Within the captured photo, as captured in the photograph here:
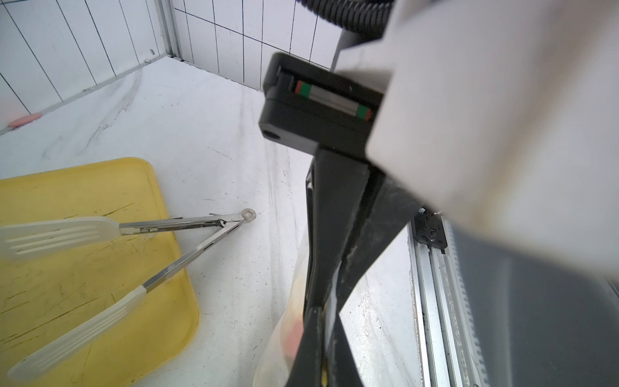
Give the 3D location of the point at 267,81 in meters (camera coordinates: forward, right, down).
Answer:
(0.085, -0.020, -0.041)

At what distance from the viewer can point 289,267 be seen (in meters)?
0.33

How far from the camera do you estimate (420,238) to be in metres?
0.42

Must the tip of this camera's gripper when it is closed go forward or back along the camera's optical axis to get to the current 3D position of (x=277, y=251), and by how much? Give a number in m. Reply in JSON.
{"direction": "forward", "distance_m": 0.242}

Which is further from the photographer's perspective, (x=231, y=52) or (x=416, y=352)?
(x=231, y=52)

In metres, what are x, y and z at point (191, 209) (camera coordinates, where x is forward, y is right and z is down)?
(0.341, -0.202, 0.024)

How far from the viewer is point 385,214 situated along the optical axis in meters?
0.09

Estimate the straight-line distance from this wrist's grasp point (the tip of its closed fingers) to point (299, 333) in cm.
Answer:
8.8

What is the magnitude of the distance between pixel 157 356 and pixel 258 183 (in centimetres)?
26.1

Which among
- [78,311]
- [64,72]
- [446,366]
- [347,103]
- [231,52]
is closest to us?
[347,103]

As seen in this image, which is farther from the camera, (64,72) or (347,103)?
(64,72)

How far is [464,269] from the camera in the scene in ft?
1.34

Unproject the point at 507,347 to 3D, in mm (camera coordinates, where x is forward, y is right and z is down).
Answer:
(339, 294, 226)

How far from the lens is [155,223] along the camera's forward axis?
296mm

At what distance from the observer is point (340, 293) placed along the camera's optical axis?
10.1 centimetres

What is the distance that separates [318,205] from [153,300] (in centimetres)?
28.7

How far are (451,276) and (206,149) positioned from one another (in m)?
0.51

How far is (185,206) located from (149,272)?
10.2cm

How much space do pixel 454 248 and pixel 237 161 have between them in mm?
462

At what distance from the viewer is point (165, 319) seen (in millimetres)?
250

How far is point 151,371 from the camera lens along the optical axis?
8.72 inches

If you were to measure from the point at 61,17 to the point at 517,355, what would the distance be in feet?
3.10

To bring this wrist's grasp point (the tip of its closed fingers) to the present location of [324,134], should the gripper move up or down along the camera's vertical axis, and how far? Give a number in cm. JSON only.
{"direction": "up", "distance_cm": 7.1}

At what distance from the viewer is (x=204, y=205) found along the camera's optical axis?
353 mm

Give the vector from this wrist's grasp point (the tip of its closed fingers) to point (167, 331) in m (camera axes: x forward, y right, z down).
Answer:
(0.149, -0.172, 0.096)

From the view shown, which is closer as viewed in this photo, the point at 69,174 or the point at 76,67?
the point at 69,174

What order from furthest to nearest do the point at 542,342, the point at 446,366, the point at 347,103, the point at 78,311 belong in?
the point at 542,342 → the point at 446,366 → the point at 78,311 → the point at 347,103
